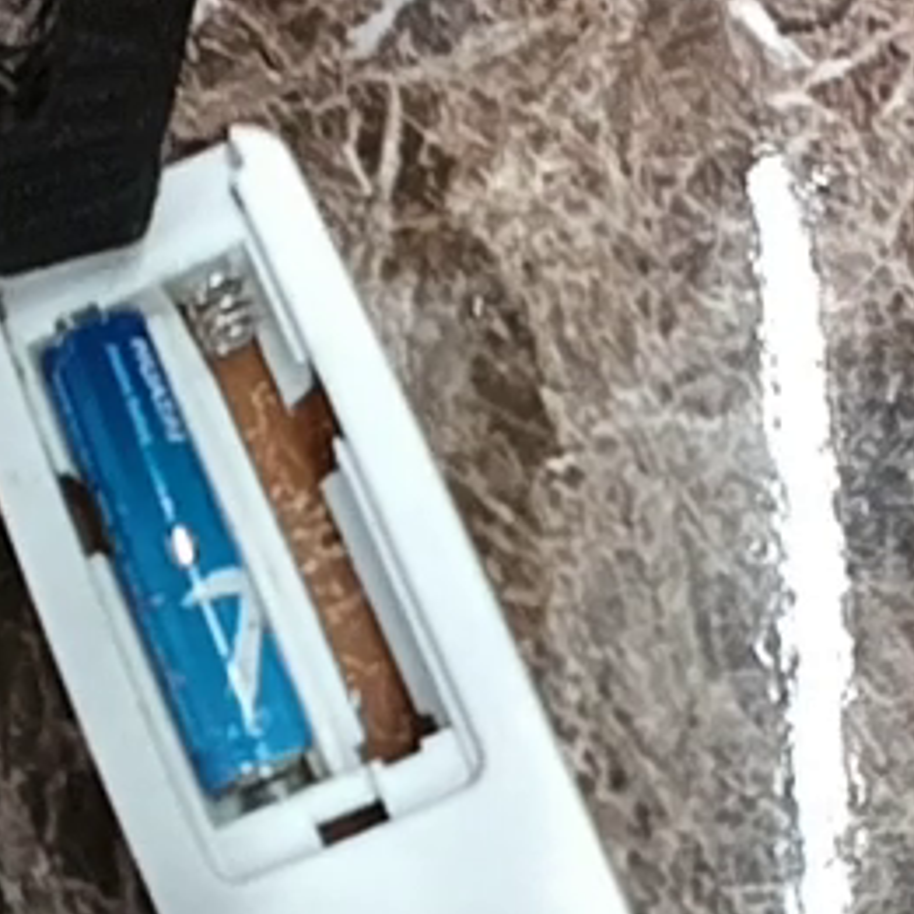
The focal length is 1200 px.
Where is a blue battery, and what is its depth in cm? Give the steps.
Location: (236, 705)
Edge pixels: (83, 325), (265, 780)
Size in pixels = √((265 − 83)² + (780 − 325)²) = 490 px
Real size ≈ 4.2 cm
Distance = focal length × real size ÷ size in pixels = 1200 × 4.2 ÷ 490 = 10.3 cm
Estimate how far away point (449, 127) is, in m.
0.12
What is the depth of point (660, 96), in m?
0.12
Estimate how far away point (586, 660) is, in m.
0.11
